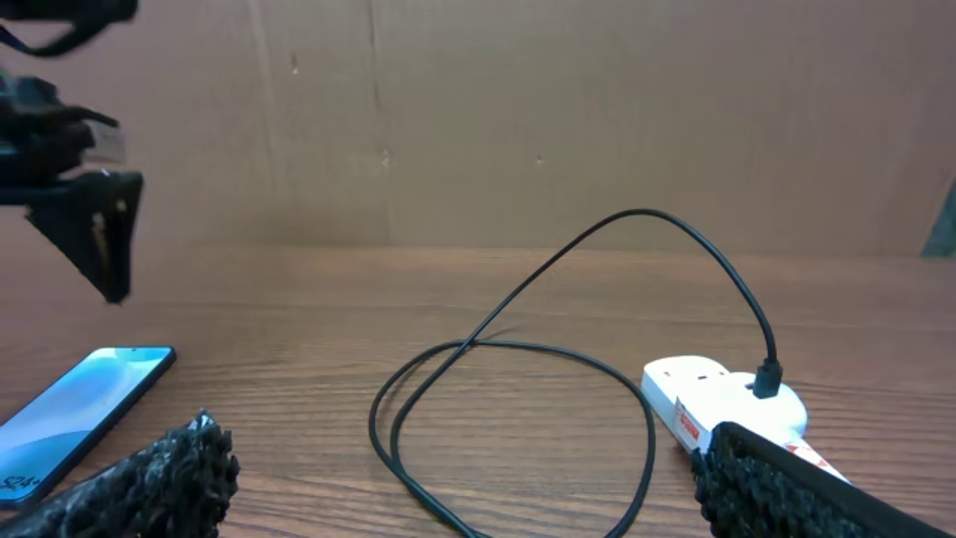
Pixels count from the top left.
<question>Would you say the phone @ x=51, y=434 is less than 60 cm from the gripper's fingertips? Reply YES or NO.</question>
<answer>YES.</answer>
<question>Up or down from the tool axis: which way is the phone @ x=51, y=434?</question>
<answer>Down.</answer>
